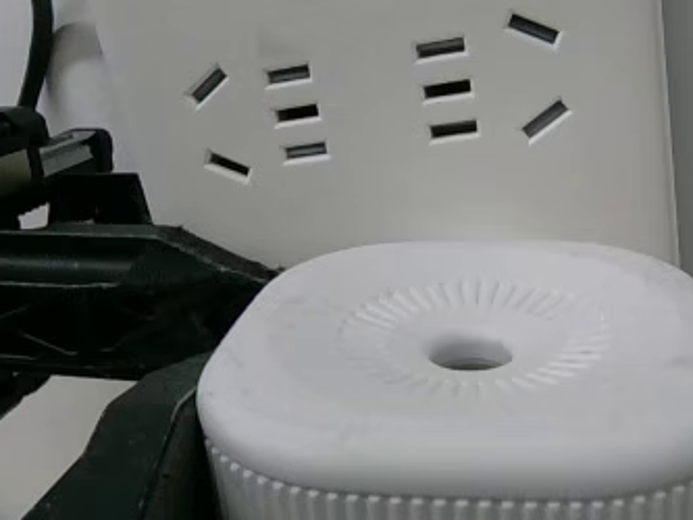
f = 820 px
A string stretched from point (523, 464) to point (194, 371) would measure 0.04 meters.
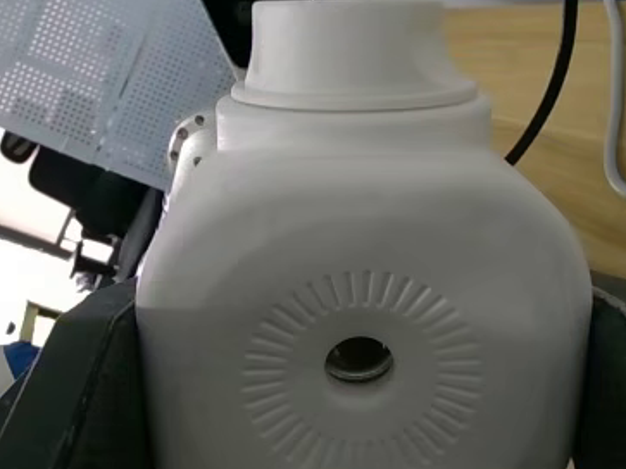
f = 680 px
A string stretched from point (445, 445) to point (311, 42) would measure 0.05 meters.
